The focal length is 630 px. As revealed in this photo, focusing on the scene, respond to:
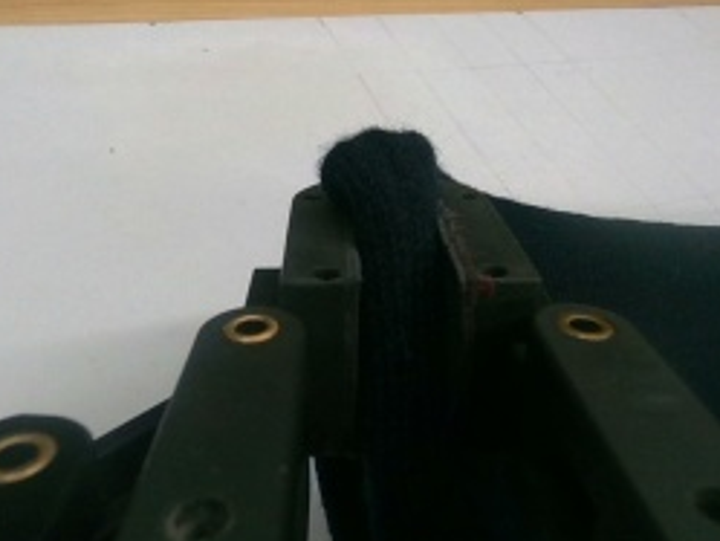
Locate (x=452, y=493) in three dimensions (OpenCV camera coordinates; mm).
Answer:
(13, 31, 87)

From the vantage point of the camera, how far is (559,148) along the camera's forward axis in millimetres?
273

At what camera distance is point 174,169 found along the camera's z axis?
218mm

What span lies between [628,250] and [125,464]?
0.184 metres

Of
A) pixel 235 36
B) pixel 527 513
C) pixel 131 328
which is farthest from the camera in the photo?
pixel 235 36

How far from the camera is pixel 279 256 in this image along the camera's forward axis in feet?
0.659

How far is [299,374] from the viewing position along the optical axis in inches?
2.73

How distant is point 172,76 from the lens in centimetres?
25.2

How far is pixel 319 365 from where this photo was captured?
8.5 cm

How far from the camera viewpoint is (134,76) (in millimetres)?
248

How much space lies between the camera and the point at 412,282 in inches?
3.68

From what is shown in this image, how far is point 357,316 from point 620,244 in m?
0.153

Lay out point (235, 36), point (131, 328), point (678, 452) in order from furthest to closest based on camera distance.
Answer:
point (235, 36) → point (131, 328) → point (678, 452)

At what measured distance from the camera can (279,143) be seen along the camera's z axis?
0.781 feet

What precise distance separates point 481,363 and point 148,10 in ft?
0.952

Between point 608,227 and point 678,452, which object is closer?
point 678,452

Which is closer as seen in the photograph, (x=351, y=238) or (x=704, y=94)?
(x=351, y=238)

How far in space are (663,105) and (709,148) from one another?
0.034m

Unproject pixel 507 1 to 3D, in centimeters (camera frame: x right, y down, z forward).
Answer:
(9.1, -16.7, 39.1)

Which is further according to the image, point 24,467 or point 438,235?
point 438,235

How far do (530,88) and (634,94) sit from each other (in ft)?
0.194

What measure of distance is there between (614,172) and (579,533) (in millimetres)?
234

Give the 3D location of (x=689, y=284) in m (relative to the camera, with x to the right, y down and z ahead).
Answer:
(0.110, 0.005, 0.210)
